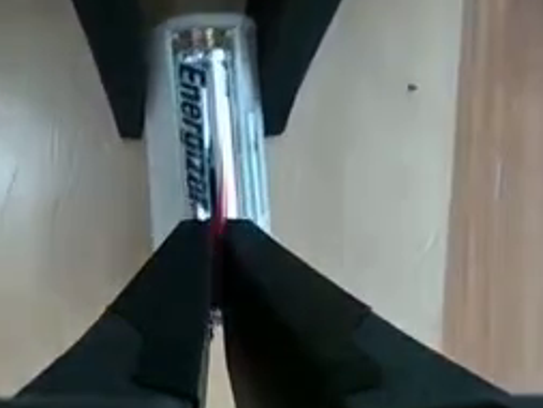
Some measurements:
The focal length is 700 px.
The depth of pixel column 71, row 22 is 5.2 in.
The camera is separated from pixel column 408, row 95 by 5.7 in.
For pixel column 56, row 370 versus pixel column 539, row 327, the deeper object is pixel column 539, row 327.
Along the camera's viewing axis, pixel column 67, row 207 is 5.1 in out.
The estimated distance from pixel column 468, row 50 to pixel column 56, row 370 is 4.5 in.
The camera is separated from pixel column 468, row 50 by 5.8 in.
